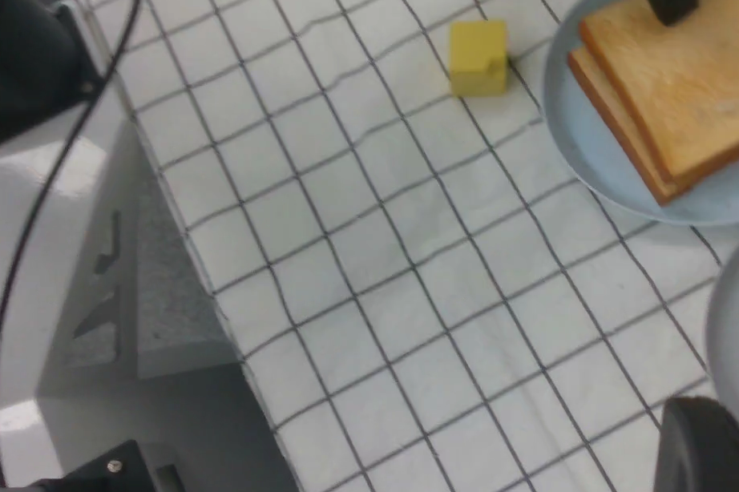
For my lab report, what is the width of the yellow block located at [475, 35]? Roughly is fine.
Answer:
Somewhere near 4cm.
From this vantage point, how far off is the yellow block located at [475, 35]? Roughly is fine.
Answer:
Approximately 46cm.
